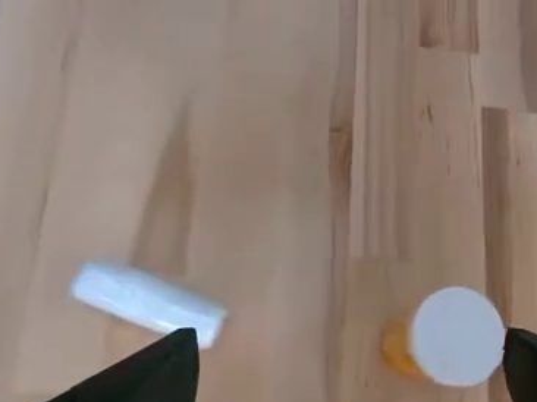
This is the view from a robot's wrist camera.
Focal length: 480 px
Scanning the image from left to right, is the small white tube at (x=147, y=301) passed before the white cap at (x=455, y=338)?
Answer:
yes
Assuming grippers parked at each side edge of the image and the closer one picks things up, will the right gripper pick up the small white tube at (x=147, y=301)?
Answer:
no
